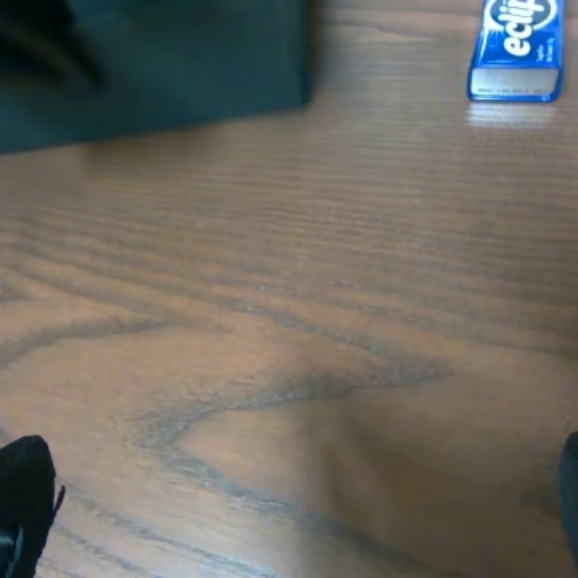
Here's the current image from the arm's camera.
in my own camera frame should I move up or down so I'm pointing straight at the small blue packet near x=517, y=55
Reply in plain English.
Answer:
Up, in the camera frame.
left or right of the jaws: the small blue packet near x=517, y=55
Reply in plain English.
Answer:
For the small blue packet near x=517, y=55, it's right.
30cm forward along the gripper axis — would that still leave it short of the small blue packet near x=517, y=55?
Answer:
No
